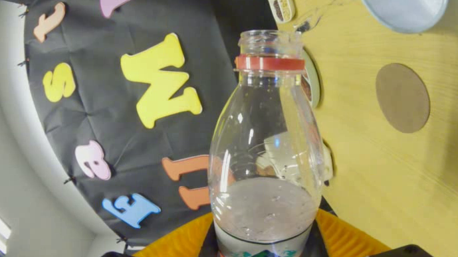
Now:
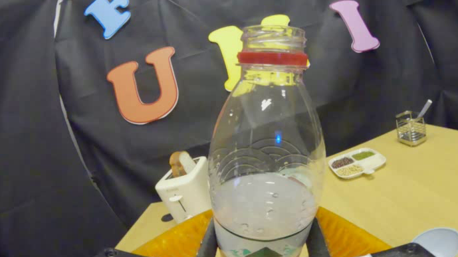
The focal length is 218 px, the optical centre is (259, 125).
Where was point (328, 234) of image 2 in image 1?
on the gripper
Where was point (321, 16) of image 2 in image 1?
hidden
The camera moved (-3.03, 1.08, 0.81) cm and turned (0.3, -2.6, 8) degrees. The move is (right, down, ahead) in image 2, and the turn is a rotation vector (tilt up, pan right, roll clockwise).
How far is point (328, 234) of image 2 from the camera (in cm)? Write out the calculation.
Match in image 1: it moves with the camera, so can't triangulate
Depth ≈ 10.1 cm
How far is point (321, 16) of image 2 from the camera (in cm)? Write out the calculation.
Match in image 1: hidden, so can't triangulate
Depth ≈ 69.3 cm
